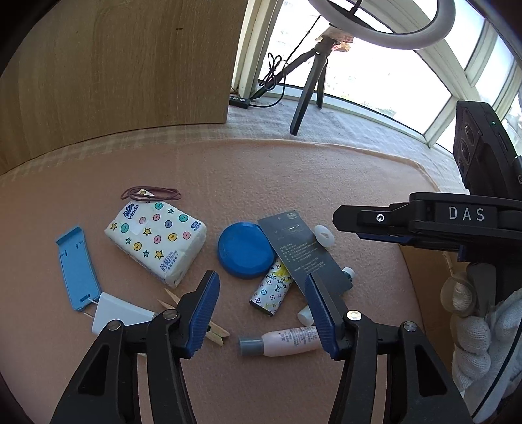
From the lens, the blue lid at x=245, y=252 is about 7 inches away.
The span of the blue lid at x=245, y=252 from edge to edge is 2 inches.
